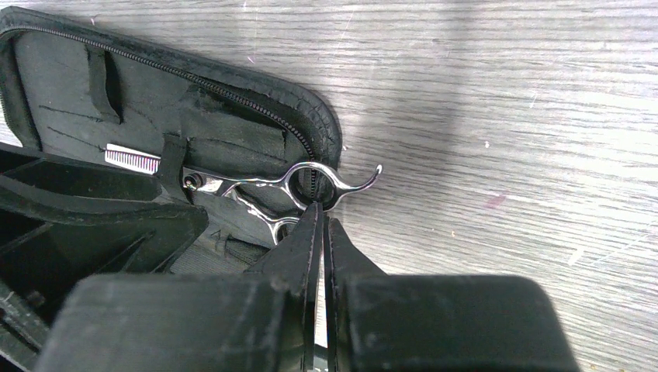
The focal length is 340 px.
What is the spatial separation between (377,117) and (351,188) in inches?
1.29

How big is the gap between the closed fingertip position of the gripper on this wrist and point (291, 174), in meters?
0.027

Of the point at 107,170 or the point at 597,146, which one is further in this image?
the point at 107,170

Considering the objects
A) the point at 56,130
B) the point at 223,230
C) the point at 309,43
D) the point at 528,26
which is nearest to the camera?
the point at 528,26

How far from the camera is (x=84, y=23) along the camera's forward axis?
181mm

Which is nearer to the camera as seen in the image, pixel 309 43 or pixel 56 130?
pixel 309 43

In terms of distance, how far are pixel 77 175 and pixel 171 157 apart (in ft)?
0.141

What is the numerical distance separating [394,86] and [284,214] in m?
0.081

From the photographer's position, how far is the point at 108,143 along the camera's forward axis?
8.08 inches

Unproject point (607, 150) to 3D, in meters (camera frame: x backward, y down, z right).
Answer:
(-0.111, -0.012, 0.092)

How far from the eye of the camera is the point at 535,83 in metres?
0.112

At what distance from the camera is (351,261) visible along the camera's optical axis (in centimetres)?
9.2

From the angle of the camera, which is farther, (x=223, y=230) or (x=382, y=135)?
(x=223, y=230)

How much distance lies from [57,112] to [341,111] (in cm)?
19.3

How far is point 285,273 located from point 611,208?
11.5 cm

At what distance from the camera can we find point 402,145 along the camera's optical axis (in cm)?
13.7

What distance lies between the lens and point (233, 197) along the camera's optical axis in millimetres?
174

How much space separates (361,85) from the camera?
135 millimetres

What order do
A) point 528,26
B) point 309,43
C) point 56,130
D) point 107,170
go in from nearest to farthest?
point 528,26
point 309,43
point 107,170
point 56,130

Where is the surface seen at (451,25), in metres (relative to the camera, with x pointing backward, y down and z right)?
(-0.115, -0.056, 0.042)

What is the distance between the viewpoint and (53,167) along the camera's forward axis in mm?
141

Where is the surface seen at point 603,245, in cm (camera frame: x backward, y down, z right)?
(-12.2, 2.1, 10.0)

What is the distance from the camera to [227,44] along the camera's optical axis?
15.2 centimetres

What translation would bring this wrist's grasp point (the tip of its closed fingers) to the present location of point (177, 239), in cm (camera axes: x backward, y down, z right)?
(-1.2, 0.8, -7.1)

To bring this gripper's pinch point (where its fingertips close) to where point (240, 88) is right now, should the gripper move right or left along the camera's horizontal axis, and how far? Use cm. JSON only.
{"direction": "left", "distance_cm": 3.7}

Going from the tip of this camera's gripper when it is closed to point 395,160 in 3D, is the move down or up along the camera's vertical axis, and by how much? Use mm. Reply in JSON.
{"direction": "up", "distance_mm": 28}
